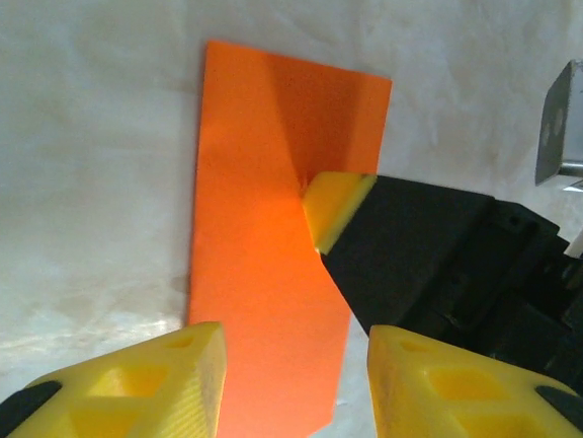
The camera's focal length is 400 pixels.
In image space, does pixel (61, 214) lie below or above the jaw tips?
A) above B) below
A) above
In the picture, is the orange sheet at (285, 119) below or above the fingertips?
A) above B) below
A) above
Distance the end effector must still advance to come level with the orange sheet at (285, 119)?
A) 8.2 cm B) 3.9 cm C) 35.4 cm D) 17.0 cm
A) 8.2 cm
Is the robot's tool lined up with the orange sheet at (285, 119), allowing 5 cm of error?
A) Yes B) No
A) Yes
